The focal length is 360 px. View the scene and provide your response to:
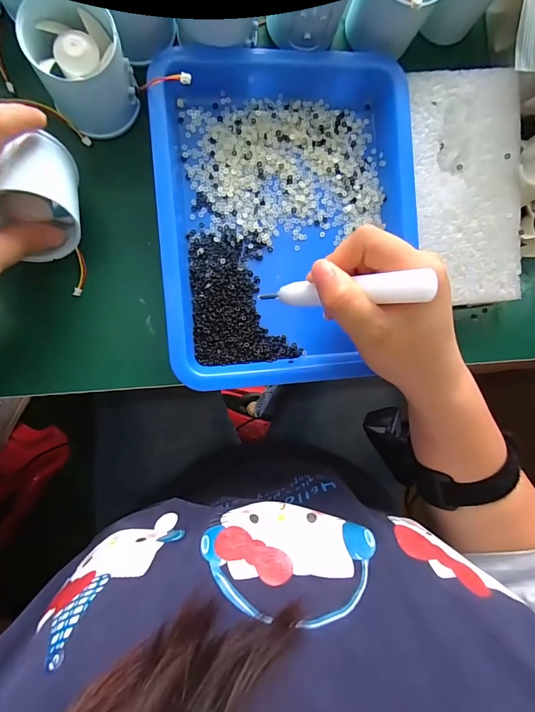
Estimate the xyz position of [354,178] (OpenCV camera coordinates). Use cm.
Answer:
(6.5, -13.2, 26.8)

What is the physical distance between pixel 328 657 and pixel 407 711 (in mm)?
33

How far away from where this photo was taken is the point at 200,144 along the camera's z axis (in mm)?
254

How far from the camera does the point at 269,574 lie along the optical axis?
185 millimetres

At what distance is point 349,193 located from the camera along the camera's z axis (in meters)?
0.268

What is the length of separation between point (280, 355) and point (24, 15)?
241 millimetres

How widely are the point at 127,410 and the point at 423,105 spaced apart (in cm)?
40.0

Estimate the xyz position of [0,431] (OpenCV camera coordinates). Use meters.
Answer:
(-0.566, 0.161, 0.767)

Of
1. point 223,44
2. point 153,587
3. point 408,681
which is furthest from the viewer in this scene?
point 223,44

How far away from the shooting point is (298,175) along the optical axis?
0.262 meters

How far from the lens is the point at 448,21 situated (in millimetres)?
262

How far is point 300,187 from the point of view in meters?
0.262

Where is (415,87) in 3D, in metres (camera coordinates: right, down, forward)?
(0.104, -0.189, 0.254)

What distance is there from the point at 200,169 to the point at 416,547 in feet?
0.905

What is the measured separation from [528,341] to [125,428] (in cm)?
41.3

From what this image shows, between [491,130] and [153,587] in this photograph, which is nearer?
[153,587]

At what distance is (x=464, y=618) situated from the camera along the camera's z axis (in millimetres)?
168

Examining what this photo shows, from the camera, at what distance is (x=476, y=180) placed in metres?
0.260

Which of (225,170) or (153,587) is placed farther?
(225,170)

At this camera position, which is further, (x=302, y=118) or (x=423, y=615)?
(x=302, y=118)

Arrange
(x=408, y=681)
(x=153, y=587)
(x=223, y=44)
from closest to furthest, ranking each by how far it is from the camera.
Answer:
(x=408, y=681)
(x=153, y=587)
(x=223, y=44)

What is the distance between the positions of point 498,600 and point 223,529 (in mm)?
149

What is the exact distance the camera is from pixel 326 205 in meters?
0.267
